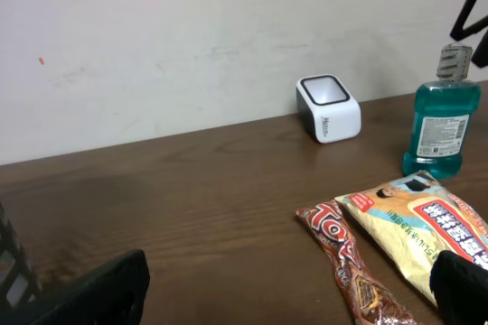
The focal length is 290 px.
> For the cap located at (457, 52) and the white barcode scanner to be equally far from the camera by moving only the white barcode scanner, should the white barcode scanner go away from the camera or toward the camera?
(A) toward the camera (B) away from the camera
A
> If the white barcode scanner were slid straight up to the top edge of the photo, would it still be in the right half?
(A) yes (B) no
A
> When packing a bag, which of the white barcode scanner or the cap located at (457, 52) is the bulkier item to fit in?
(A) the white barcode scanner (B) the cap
A
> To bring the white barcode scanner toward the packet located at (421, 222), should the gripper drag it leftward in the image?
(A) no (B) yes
A
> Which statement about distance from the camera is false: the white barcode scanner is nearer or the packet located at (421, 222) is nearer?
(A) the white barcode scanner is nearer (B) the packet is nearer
A
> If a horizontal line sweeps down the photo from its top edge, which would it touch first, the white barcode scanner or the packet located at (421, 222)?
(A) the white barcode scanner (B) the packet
A
